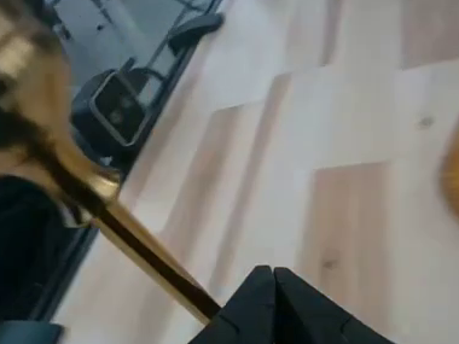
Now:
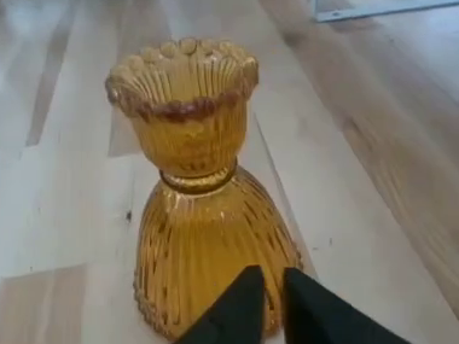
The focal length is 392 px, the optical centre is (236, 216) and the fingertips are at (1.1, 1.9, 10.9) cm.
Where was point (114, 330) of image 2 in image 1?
[421, 217]
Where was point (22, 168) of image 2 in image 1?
[319, 84]
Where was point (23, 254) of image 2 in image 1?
[331, 151]
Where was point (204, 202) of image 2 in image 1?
out of view
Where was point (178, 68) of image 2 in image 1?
out of view
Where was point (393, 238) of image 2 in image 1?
out of view
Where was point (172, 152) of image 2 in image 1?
out of view
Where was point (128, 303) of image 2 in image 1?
[433, 196]
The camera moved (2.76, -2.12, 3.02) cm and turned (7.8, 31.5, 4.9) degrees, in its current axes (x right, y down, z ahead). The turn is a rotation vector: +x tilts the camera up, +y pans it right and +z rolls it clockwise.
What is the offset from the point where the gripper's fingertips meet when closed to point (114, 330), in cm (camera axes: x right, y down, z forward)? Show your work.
Match in image 1: (421, 217)
Lens distortion: small
With the camera's turn undone = (421, 217) rotated by (-7.8, -31.5, -4.9) degrees = (195, 264)
Parallax in x = 195 - 114 = 81 px
Pixels from centre = 195 - 236 = -41 px
Depth = (focal length * move right - pixels from centre * move ahead) / parallax = (392 * 2.76 - (-41) * 3.02) / 81 = (1081.92 - (-123.82)) / 81 = 1205.74 / 81 = 14.9 cm
Right of the camera = (x - centre x) * depth / focal length = (114 - 236) * 14.9 / 392 = -4.6 cm
Down from the camera = (y - centre y) * depth / focal length = (330 - 216) * 14.9 / 392 = 4.3 cm
From the fingertips = (right, down, depth) - fingertips = (-4.6, 4.3, 14.9) - (1.1, 1.9, 10.9) = (-5.7, 2.4, 4.0) cm
If I closed now, would that point be between the fingertips? no
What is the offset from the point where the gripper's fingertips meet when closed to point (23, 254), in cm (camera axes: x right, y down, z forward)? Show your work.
Match in image 1: (331, 151)
Lens distortion: small
With the camera's turn undone = (331, 151) rotated by (-7.8, -31.5, -4.9) degrees = (106, 207)
Parallax in x = 106 - 23 = 83 px
Pixels from centre = 106 - 236 = -130 px
Depth = (focal length * move right - pixels from centre * move ahead) / parallax = (392 * 2.76 - (-130) * 3.02) / 83 = (1081.92 - (-392.6)) / 83 = 1474.52 / 83 = 17.8 cm
Right of the camera = (x - centre x) * depth / focal length = (23 - 236) * 17.8 / 392 = -9.7 cm
Down from the camera = (y - centre y) * depth / focal length = (254 - 216) * 17.8 / 392 = 1.7 cm
From the fingertips = (right, down, depth) - fingertips = (-9.7, 1.7, 17.8) - (1.1, 1.9, 10.9) = (-10.8, -0.2, 6.9) cm
If I closed now, would that point be between the fingertips? no
